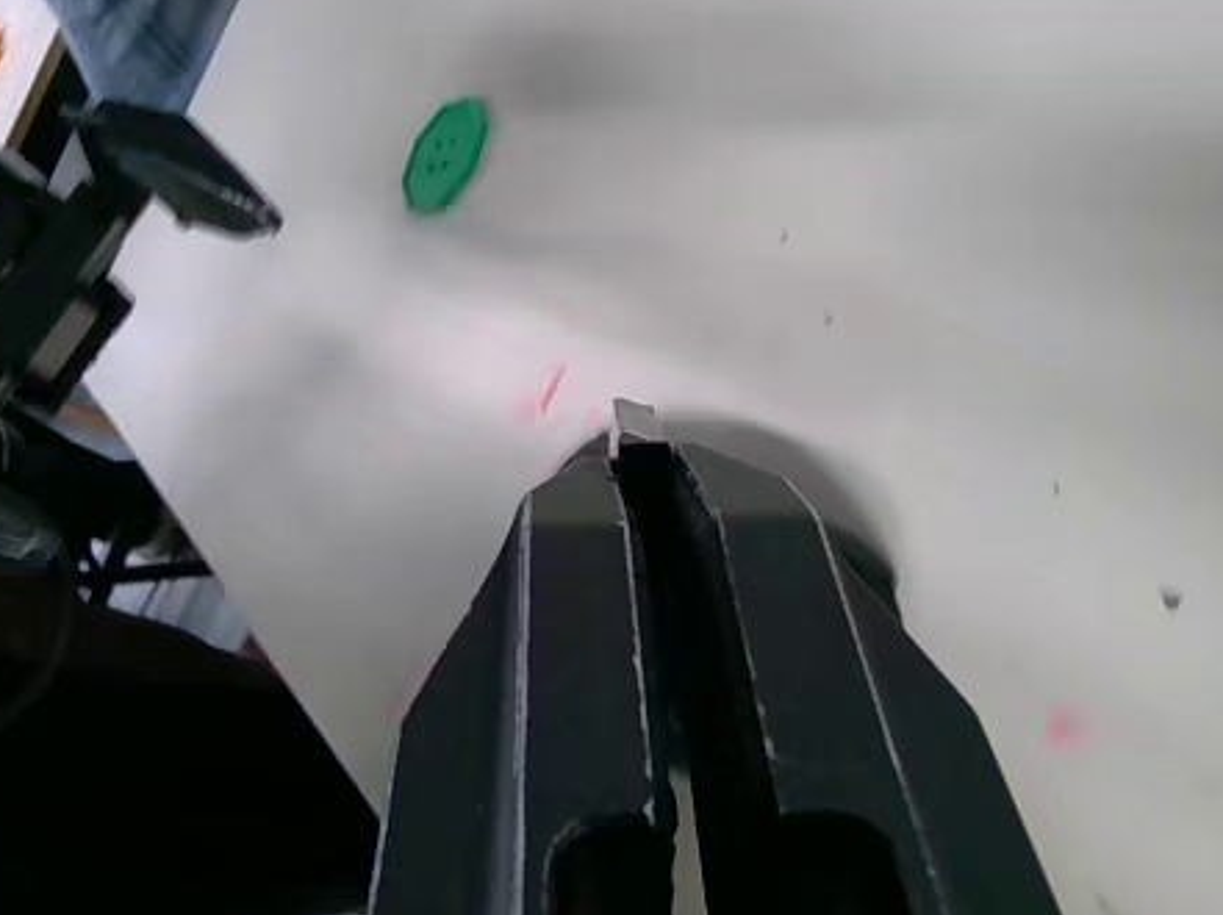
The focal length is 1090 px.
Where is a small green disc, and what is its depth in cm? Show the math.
Location: (450, 156)
Edges: (411, 211), (478, 100)
Size in pixels = √((478 − 411)² + (211 − 100)²) = 130 px
Real size ≈ 4.8 cm
Depth = focal length × real size / size in pixels = 1090 × 4.8 / 130 = 40.2 cm
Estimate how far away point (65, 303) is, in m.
0.25
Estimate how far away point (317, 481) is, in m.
0.40
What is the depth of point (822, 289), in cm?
25.3
